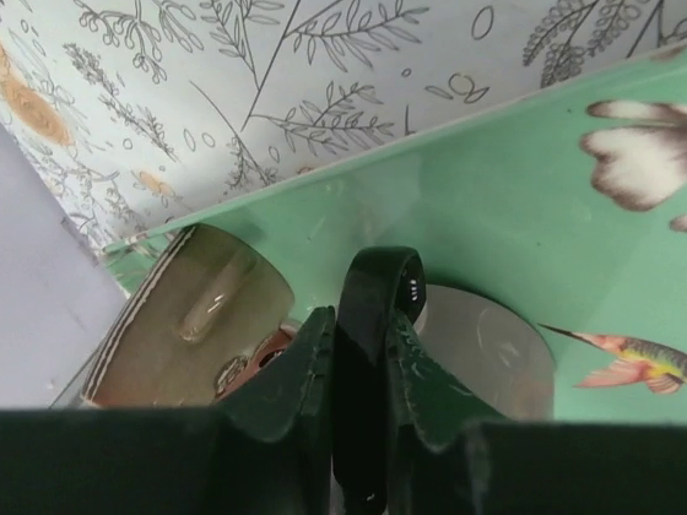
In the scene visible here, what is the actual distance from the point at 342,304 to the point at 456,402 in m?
0.047

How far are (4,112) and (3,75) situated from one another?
1.61 inches

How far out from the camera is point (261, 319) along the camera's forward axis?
0.786ft

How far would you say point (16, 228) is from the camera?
0.344 m

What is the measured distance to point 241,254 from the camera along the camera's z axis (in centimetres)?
23.2

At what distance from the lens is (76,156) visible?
270 mm

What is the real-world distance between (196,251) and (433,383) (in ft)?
0.555

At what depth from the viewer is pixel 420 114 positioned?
0.440ft

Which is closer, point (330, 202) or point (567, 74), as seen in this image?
point (567, 74)

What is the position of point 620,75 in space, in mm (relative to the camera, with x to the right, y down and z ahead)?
(50, -33, 92)

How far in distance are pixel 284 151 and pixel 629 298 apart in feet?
0.377

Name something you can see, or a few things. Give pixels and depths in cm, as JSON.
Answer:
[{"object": "tan-lined cup", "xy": [194, 319], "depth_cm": 21.7}, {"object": "green cutting board", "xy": [606, 258], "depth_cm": 13.4}]

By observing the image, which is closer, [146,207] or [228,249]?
[228,249]

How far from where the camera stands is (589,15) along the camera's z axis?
9.4 cm

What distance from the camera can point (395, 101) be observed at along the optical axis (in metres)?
0.135

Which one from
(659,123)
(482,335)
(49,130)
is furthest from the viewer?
(49,130)

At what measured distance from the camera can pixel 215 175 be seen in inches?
8.42

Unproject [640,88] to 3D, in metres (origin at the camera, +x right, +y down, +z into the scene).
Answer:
(0.056, -0.032, 0.096)
